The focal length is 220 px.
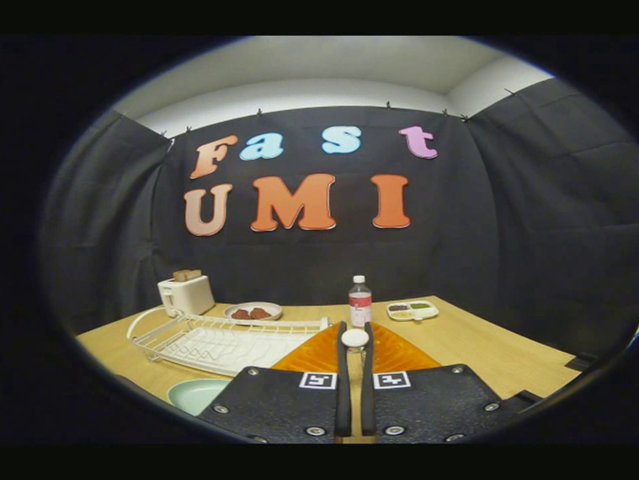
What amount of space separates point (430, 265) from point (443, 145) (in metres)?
0.655

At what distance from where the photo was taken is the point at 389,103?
0.920m

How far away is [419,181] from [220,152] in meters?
0.935

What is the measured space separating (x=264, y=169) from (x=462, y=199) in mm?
877

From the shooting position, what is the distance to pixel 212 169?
90.9 centimetres

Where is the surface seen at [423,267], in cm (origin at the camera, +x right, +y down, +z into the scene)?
(41.7, 12.3, 80.0)

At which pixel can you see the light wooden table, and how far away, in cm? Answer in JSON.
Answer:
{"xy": [503, 360], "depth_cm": 24.0}

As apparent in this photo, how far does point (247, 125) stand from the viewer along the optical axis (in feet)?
2.974

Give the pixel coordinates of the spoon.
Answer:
(355, 338)

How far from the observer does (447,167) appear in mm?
815

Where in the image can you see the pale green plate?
(197, 393)

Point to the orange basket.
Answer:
(317, 357)

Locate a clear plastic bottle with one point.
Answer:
(361, 301)

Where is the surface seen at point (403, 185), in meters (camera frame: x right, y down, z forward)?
(0.336, -0.260, 0.823)

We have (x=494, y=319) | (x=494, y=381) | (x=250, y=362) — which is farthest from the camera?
(x=494, y=319)

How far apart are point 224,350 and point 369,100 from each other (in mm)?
1362

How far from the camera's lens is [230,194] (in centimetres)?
89.1

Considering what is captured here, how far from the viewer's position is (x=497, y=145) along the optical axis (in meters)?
0.675

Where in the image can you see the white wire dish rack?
(217, 339)

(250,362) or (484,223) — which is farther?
(484,223)

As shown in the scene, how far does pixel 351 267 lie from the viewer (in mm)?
826

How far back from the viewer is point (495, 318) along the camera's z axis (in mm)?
720

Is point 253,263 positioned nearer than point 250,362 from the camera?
No
